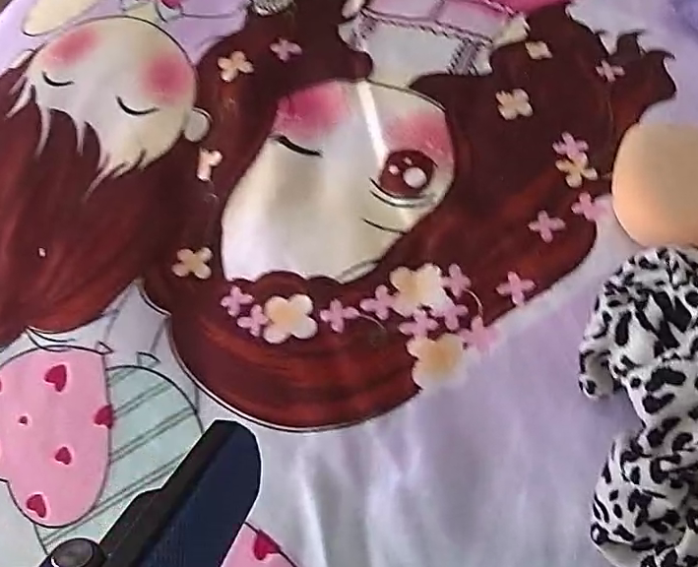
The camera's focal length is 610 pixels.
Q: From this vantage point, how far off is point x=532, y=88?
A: Roughly 205 mm.
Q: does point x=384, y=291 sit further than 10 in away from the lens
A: no
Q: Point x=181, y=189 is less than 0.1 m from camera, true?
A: no
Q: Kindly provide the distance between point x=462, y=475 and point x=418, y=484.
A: That's roughly 12 mm.
